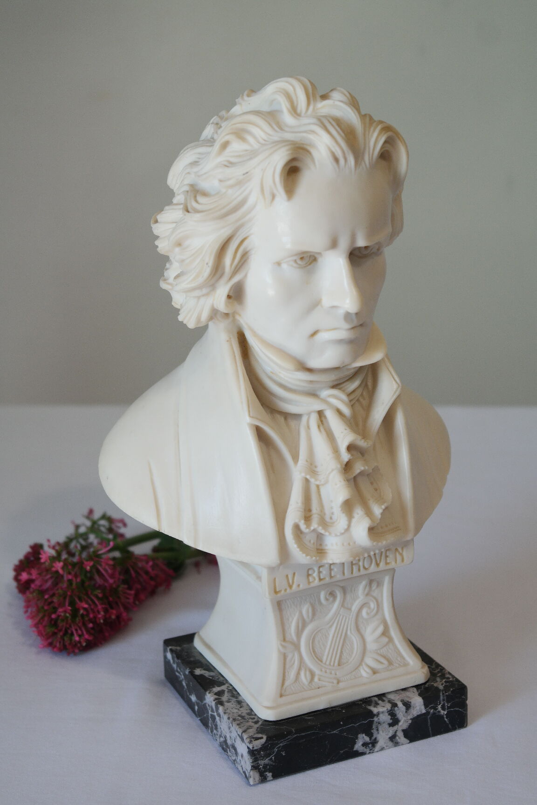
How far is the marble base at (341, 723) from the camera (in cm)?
72.7
